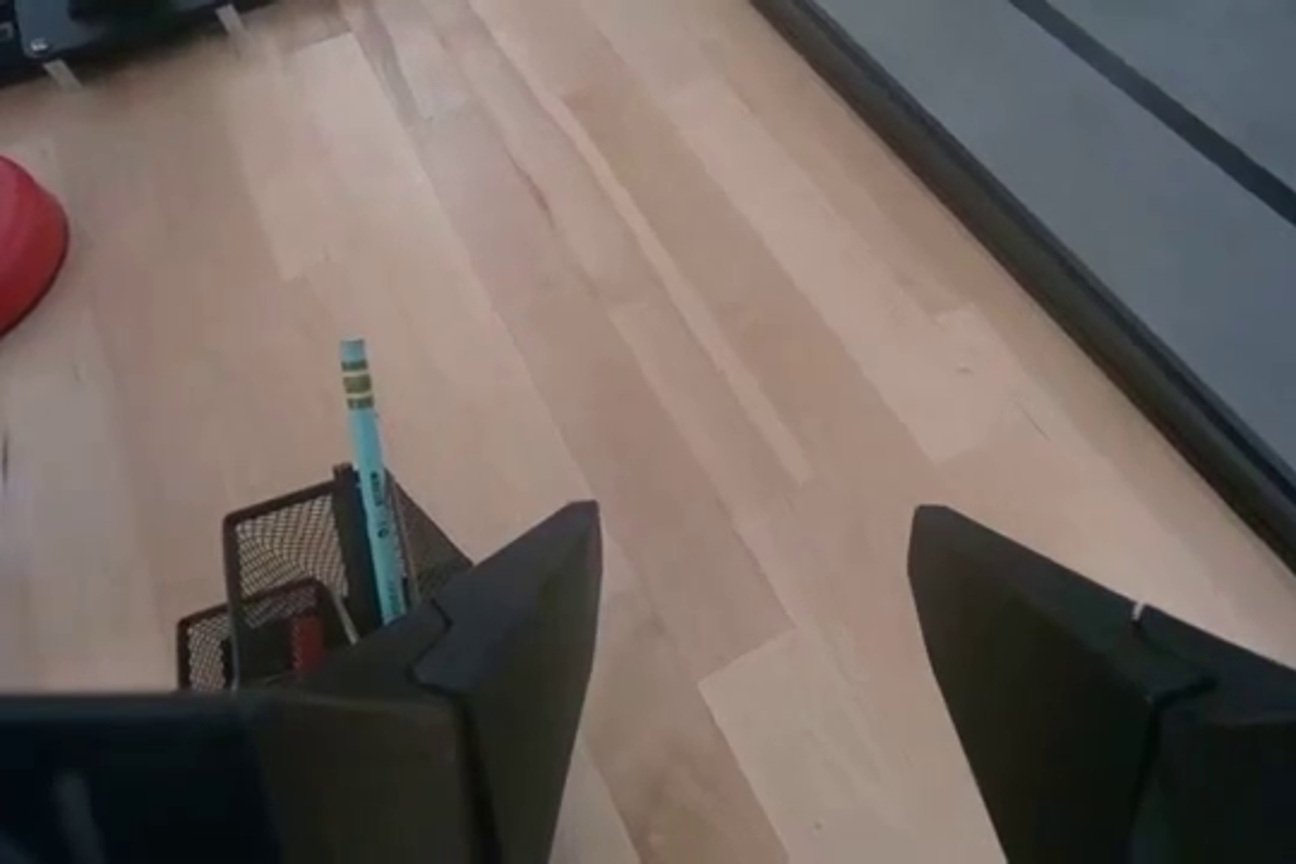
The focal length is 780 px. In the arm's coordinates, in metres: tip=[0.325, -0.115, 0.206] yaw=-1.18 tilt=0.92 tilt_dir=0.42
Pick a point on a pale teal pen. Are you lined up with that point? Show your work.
Pale teal pen: at (363, 469)
Where the gripper would land if lowered straight down: (735, 788)
Error right in the picture ≈ -0.115 m
Error up in the picture ≈ 0.076 m
Picture right, in the arm's axes = (cos(yaw), sin(yaw)) = (cos(-1.18), sin(-1.18)) = (0.381, -0.925)
Picture up, in the arm's axes = (-sin(yaw), cos(yaw)) = (0.925, 0.381)
Move = error right · picture right + error up · picture up = -0.115 · (0.381, -0.925) + 0.076 · (0.925, 0.381) = (0.026, 0.135) m
New position = tip + move = (0.325, -0.115) + (0.026, 0.135) = (0.351, 0.020) m
Length of the move = √(0.026² + 0.135²) = 0.137 m
Lined up (within 0.02 m)? 0.137 ≥ 0.02, so no
